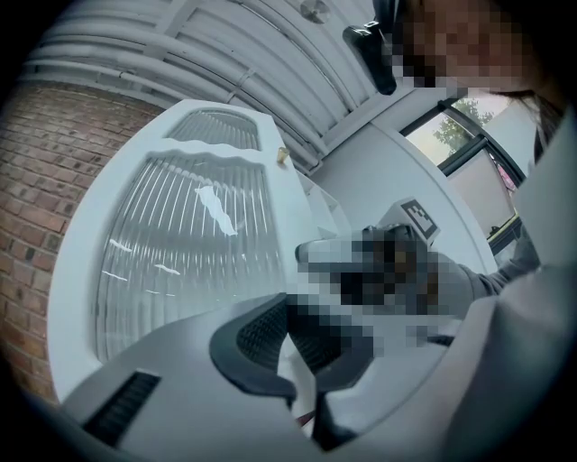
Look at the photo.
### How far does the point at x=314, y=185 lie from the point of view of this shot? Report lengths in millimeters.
737mm.

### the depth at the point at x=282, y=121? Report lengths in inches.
36.2in.

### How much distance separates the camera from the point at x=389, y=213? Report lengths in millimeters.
147mm.

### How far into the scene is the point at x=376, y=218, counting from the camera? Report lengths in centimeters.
101.8cm.

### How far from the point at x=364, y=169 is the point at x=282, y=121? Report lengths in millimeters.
872mm.

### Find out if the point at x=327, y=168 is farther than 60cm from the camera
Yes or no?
Yes.

